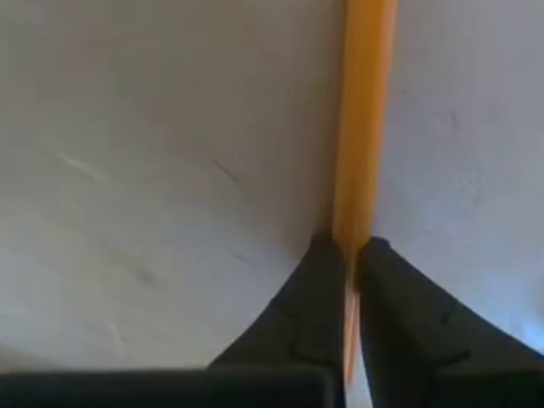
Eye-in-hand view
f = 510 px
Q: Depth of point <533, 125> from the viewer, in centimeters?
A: 9.2
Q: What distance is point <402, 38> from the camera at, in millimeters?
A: 79
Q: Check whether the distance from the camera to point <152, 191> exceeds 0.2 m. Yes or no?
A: no
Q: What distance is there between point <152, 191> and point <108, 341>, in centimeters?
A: 3.3
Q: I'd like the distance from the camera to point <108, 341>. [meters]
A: 0.100
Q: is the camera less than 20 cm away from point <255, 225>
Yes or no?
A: yes
